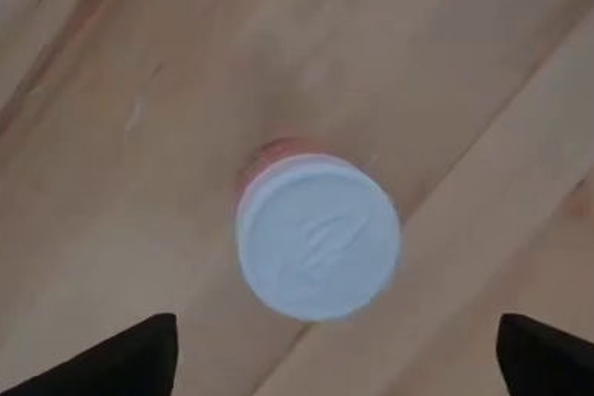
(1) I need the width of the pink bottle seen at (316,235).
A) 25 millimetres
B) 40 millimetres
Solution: B
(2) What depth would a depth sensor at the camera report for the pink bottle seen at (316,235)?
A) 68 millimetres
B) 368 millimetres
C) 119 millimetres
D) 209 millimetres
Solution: C
